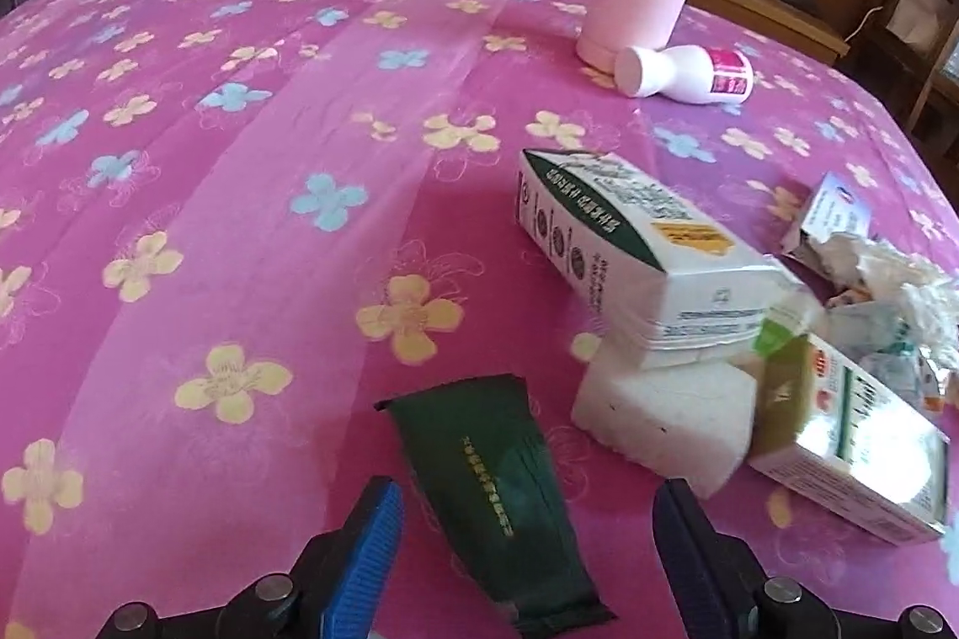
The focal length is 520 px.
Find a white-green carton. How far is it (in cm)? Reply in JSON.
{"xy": [636, 245], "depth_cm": 14.9}
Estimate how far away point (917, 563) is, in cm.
18.0
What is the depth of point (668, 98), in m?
0.358
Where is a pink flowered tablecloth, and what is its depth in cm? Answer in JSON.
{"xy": [215, 169], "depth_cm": 22.2}
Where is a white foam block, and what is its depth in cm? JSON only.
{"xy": [661, 413], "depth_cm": 15.4}
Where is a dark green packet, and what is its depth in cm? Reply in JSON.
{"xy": [501, 489], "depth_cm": 13.5}
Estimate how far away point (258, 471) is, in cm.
15.2
